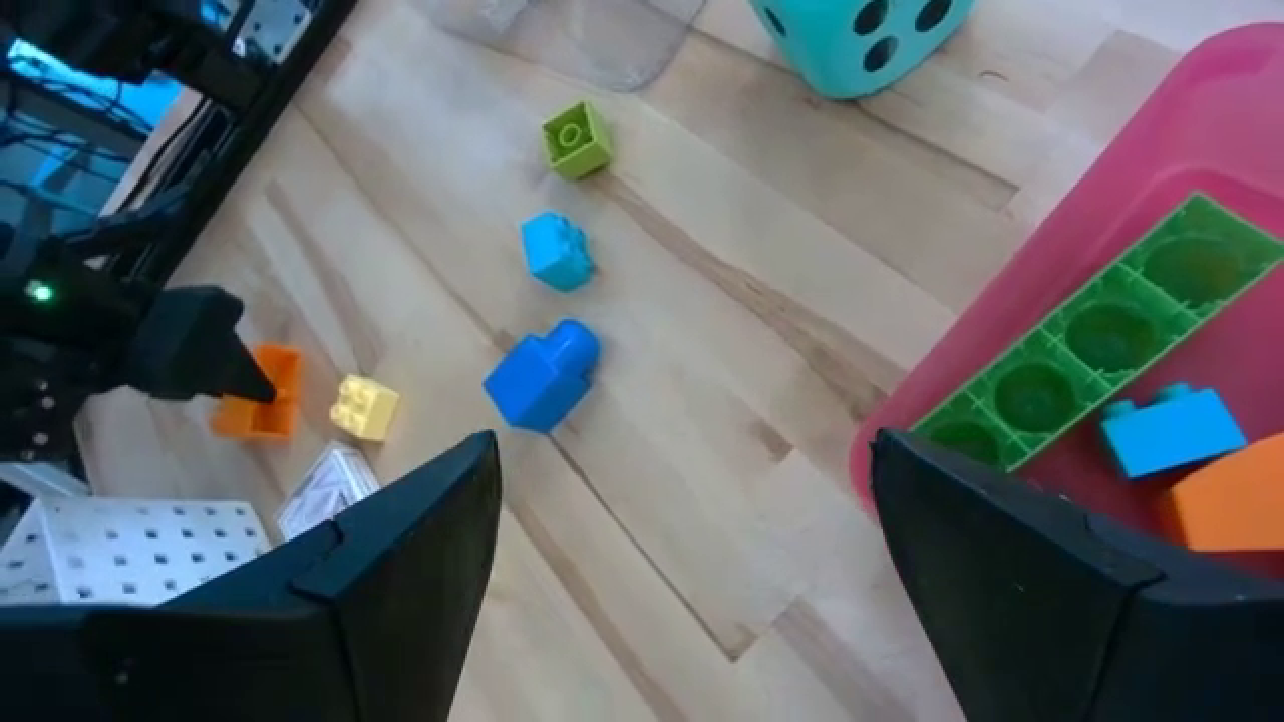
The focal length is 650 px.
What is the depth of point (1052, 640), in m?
0.067
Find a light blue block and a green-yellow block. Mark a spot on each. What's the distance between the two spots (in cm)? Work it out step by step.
Light blue block: pixel (556, 249), depth ≈ 33.9 cm
Green-yellow block: pixel (572, 139), depth ≈ 37.4 cm
Gap across the image ≈ 7.0 cm
Depth gap = 37.4 - 33.9 = 3.5 cm
Total distance = √(gap across the image² + depth gap²) = √(7.0² + 3.5²) = 7.8 cm
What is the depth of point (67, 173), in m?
2.507
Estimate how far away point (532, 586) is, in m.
0.337
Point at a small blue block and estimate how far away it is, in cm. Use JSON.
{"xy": [1174, 428], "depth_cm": 20.2}
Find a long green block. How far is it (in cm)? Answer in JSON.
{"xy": [1094, 331], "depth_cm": 22.3}
